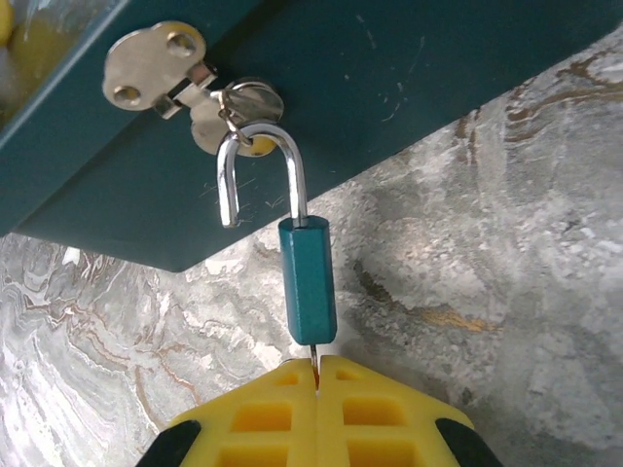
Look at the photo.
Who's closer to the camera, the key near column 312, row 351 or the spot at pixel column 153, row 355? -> It's the key near column 312, row 351.
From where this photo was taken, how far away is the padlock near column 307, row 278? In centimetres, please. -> It's 8.4 cm away.
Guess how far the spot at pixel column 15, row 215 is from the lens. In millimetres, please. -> I'd say 98 mm.
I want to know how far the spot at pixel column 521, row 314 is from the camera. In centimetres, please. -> It's 8.0 cm away.
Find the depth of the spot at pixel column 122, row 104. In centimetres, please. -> Close to 7.4 cm.
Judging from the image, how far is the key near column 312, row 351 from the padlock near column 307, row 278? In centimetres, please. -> My estimate is 1.9 cm.
